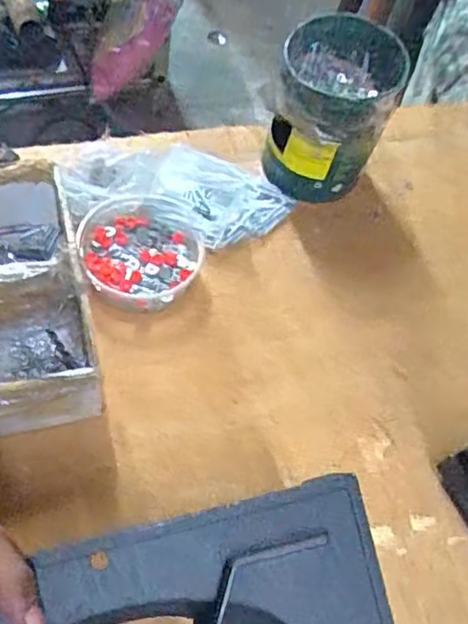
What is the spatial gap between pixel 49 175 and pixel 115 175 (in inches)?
3.20

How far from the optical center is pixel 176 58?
217.6 centimetres

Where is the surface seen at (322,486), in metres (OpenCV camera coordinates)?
(0.049, 0.099, 0.345)

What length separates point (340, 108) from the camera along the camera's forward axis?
1.875 ft

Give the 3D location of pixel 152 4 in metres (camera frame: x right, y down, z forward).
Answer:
(-0.183, -0.666, 1.440)

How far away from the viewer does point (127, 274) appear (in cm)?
57.5

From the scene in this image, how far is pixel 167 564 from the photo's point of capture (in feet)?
1.047

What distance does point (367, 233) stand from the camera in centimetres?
64.8

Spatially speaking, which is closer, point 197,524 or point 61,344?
point 197,524

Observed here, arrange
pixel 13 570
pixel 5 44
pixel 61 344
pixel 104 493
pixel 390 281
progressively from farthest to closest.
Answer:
1. pixel 5 44
2. pixel 390 281
3. pixel 61 344
4. pixel 104 493
5. pixel 13 570

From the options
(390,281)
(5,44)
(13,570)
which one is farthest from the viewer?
(5,44)

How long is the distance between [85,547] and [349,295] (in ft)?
1.229

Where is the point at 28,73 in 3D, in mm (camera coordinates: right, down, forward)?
(-501, -572, 1534)

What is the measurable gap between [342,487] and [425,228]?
38.7cm

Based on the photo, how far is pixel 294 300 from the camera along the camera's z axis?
0.599 metres

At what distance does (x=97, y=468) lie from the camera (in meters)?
0.483

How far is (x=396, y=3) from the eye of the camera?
5.189 ft

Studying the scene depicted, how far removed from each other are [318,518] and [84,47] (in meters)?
1.469

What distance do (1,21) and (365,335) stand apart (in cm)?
141.0

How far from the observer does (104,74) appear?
1.543 metres

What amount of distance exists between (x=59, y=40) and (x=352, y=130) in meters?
1.204

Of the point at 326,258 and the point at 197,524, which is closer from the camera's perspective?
the point at 197,524

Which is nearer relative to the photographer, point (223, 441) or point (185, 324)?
point (223, 441)
